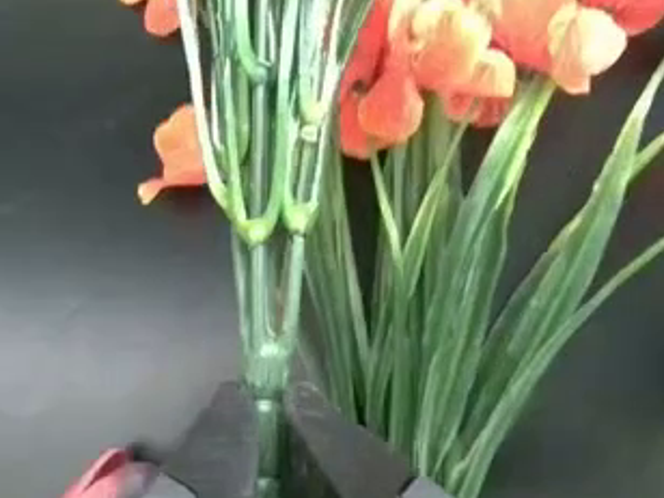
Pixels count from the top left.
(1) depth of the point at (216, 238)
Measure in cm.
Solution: It's roughly 19.3 centimeters from the lens.
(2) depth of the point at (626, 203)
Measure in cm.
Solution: It's roughly 18.9 centimeters from the lens.
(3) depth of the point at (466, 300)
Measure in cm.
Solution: It's roughly 16.8 centimeters from the lens.
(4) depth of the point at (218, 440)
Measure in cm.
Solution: It's roughly 8.1 centimeters from the lens.
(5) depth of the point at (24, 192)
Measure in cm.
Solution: It's roughly 19.8 centimeters from the lens.
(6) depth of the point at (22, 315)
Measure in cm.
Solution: It's roughly 19.3 centimeters from the lens.
